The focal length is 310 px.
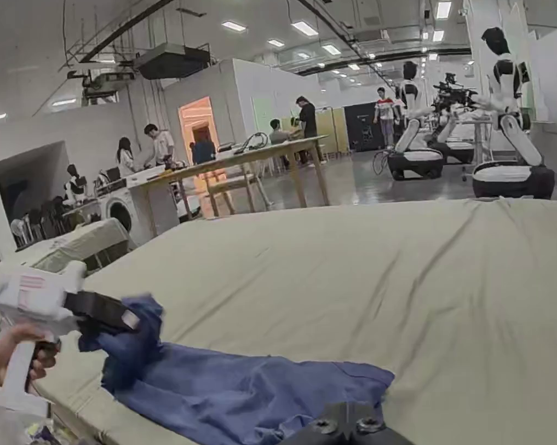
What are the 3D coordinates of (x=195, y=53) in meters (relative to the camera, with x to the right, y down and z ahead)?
(-2.159, -4.079, 6.854)

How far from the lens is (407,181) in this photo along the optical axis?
383.7 centimetres

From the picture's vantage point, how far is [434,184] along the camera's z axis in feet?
11.059

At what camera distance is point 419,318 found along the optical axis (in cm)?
44.5

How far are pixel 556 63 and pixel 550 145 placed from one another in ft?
3.332

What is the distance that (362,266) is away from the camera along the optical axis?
2.230 feet

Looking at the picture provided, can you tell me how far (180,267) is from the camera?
1.004 m

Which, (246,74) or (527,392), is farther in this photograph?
(246,74)

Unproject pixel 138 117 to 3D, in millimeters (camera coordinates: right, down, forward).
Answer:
(-3789, -2826, 7669)

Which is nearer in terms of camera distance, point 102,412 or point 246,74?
point 102,412

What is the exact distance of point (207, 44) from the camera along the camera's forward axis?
7.335 meters

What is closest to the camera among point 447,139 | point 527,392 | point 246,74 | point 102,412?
point 527,392

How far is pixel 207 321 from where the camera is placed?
0.613 metres

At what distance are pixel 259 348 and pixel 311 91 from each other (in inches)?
336.60

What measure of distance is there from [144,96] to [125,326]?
8772mm

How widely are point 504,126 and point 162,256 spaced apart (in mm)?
2548

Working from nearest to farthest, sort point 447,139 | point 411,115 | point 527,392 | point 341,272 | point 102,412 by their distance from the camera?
1. point 527,392
2. point 102,412
3. point 341,272
4. point 411,115
5. point 447,139

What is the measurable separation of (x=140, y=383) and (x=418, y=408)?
1.332 ft

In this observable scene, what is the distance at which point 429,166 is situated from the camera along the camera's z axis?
3.533 metres

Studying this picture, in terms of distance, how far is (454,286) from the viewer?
0.502m

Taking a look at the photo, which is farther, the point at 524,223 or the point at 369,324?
the point at 524,223

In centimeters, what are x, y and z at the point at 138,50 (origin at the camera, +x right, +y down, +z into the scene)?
(-373.3, -443.0, 690.9)

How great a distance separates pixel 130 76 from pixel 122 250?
269.89 inches
